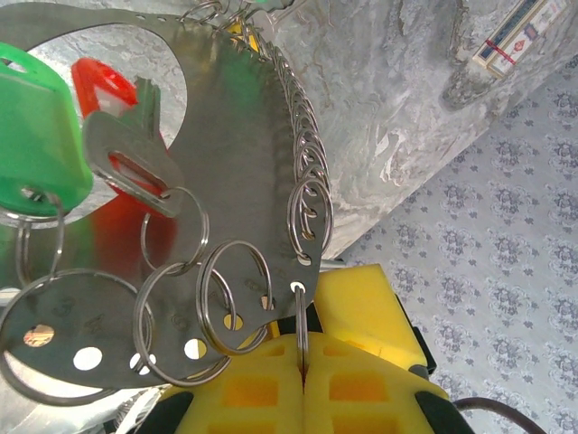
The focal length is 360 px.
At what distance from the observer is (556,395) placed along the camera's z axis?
21.17 inches

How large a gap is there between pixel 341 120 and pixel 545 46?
0.317m

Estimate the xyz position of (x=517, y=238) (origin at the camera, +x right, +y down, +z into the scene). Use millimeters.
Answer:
(378, 35, 591)

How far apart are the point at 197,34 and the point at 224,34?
16 mm

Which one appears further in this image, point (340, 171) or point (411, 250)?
point (411, 250)

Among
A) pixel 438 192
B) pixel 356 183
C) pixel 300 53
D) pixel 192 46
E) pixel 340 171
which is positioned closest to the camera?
pixel 192 46

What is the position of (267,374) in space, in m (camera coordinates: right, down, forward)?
(-0.005, 0.031, 0.071)

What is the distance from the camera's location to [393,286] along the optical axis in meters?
0.674

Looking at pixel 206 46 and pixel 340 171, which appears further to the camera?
pixel 340 171

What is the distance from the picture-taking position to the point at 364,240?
0.712 metres

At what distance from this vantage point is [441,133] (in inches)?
18.61

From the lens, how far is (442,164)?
0.568 meters

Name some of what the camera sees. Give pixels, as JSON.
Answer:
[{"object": "flat steel plate", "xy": [235, 136]}]

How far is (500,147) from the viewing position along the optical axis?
62.2cm

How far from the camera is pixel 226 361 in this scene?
7.3 cm

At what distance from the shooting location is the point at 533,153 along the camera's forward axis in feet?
1.965

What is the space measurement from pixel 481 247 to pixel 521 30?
1.239 feet

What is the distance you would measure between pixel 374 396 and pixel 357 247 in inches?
25.97
